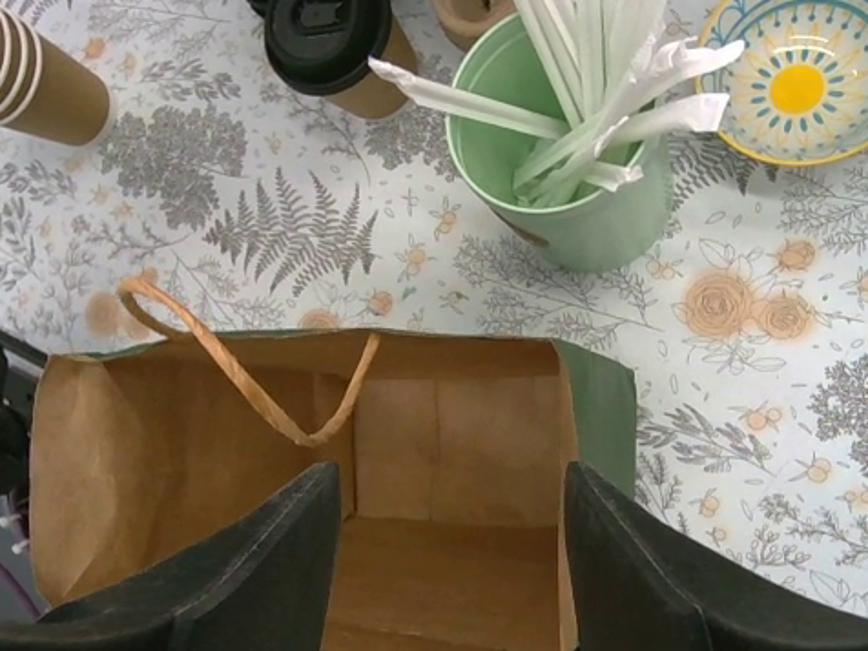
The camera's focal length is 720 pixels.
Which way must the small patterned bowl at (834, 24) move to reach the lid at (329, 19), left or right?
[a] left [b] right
a
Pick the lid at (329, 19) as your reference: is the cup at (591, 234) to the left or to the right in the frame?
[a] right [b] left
a
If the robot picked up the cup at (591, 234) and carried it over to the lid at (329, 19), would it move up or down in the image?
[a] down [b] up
b
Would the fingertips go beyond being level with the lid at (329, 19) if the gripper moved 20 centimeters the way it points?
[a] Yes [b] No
b
